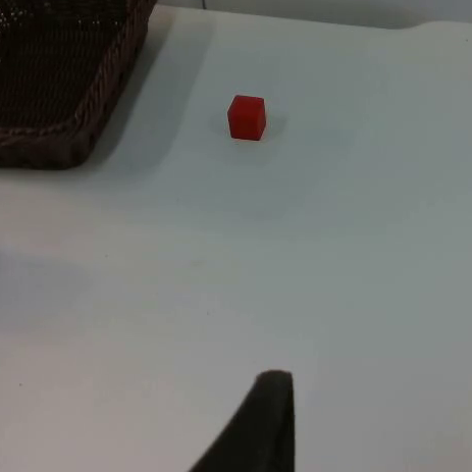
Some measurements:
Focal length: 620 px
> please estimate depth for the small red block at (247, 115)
57.8 cm
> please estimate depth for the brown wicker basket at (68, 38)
70.8 cm
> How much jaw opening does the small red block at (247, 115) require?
3.5 cm
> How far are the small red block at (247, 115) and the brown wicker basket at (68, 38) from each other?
27.6 cm
